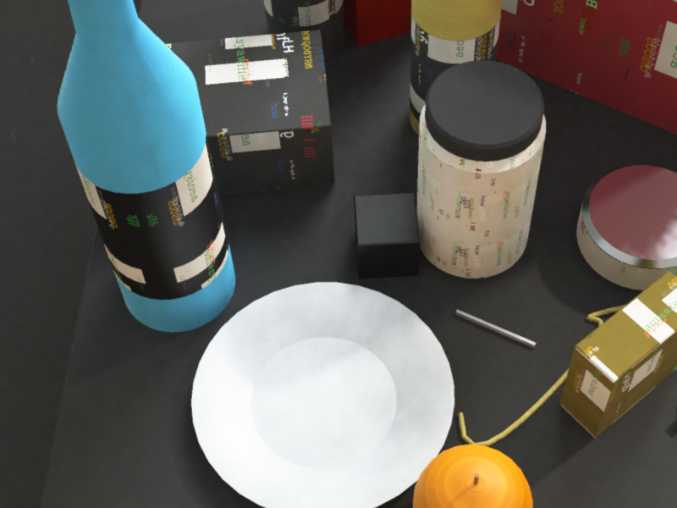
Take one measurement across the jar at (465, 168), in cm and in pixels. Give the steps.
Actual size ≈ 7.3 cm
Edge pixels: (418, 167), (538, 171)
Size in the image = √((538 − 418)² + (171 − 167)²) = 120 px
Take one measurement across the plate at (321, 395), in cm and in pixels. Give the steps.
Actual size ≈ 16.1 cm
Edge pixels: (192, 395), (454, 395)
Size in the image = 454 − 192 = 262 px
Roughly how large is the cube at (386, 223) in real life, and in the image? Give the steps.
Actual size ≈ 5.5 cm
Edge pixels: (385, 194), (389, 276)
Size in the image = √((389 − 385)² + (276 − 194)²) = 82 px
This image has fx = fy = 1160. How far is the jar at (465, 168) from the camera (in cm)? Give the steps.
Depth = focal length × actual size ÷ size in the image = 1160 × 7.3 ÷ 120 = 70.6 cm
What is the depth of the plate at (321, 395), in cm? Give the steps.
Depth = focal length × actual size ÷ size in the image = 1160 × 16.1 ÷ 262 = 71.3 cm
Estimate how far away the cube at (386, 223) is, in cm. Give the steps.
Depth = focal length × actual size ÷ size in the image = 1160 × 5.5 ÷ 82 = 77.8 cm
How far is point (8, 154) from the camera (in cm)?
185.0
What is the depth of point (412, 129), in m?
0.850
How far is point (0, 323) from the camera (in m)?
1.672
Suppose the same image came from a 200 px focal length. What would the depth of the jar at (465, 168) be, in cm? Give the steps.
Depth = focal length × actual size ÷ size in the image = 200 × 7.3 ÷ 120 = 12.2 cm
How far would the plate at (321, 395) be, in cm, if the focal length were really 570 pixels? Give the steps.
Depth = focal length × actual size ÷ size in the image = 570 × 16.1 ÷ 262 = 35.0 cm
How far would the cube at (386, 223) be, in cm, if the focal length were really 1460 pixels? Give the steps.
Depth = focal length × actual size ÷ size in the image = 1460 × 5.5 ÷ 82 = 97.9 cm
